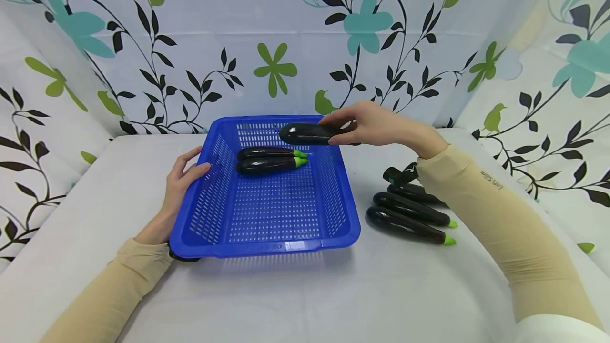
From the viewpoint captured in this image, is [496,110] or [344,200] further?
[496,110]

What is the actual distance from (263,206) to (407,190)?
30.4cm

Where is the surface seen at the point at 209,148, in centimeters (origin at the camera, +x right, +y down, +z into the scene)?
(-19.5, -5.0, 44.9)

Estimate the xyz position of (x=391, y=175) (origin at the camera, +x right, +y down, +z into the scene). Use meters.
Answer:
(0.134, 0.007, 0.371)

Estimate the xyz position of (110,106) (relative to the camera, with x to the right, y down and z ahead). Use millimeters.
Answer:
(-524, -190, 606)

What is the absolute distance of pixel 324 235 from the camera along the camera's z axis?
425 mm

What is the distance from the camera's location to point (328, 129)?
0.424 meters

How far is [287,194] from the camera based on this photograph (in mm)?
493

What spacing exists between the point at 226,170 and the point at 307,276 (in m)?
0.290

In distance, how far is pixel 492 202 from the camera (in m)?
0.283

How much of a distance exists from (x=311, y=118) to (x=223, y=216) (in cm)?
30.4

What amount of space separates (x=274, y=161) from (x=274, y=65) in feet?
0.814

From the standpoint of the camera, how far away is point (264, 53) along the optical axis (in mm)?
514

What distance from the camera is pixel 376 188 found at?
51.6 cm

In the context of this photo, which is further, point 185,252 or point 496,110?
point 496,110

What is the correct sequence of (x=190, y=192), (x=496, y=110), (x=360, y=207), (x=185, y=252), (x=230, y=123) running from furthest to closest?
1. (x=496, y=110)
2. (x=230, y=123)
3. (x=360, y=207)
4. (x=190, y=192)
5. (x=185, y=252)

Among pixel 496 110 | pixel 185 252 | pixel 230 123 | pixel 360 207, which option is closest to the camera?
pixel 185 252

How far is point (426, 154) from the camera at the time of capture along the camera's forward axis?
1.041 ft

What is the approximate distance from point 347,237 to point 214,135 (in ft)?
1.148

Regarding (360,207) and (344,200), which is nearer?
(344,200)

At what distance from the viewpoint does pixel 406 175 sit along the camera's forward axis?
0.355m

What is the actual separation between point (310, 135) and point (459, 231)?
348 millimetres

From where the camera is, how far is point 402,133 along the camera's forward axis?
1.031ft
